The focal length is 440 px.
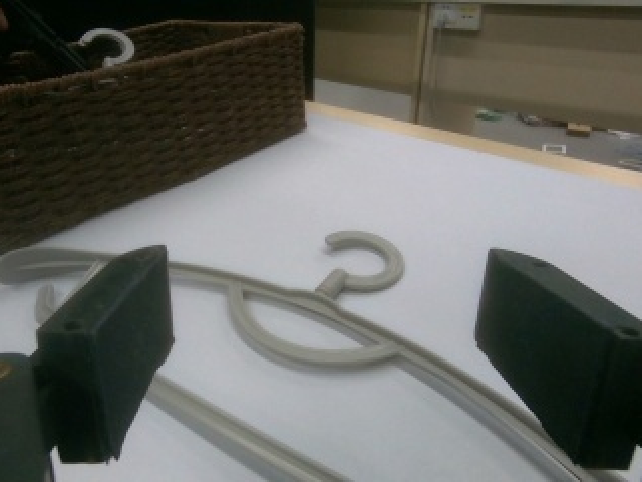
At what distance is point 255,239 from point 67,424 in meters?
0.292

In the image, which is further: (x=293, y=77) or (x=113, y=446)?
(x=293, y=77)

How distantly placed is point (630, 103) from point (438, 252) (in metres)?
1.532

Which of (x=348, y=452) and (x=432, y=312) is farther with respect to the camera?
(x=432, y=312)

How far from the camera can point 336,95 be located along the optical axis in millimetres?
2084

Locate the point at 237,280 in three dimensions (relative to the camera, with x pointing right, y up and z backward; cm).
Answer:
(-6.0, -2.8, -30.8)

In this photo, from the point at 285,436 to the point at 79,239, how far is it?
256 millimetres

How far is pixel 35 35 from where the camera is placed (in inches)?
16.34

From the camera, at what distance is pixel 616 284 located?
0.305 meters

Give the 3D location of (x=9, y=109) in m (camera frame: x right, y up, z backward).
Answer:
(-0.236, 0.100, -0.308)

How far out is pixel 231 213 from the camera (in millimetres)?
387

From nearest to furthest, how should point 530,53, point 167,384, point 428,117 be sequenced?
point 167,384
point 530,53
point 428,117

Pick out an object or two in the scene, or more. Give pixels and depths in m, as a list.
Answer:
- basket (109, 121): 0.364 m

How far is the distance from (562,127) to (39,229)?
2.635m

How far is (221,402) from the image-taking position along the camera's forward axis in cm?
22.7

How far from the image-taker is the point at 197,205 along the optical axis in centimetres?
40.0

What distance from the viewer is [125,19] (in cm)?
69.0

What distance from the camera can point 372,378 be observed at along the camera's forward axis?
0.241 m
